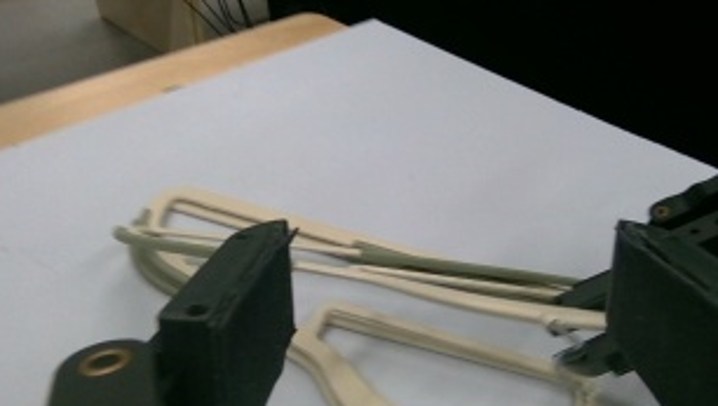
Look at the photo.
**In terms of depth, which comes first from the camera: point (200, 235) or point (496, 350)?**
point (496, 350)

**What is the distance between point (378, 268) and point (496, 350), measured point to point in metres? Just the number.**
0.085

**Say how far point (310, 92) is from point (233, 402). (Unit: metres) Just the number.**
0.422

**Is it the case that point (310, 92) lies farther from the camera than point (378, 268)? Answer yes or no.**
yes

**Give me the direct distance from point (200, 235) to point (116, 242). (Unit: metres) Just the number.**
0.050

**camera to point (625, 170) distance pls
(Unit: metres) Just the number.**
0.420

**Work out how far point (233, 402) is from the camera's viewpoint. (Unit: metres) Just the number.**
0.073

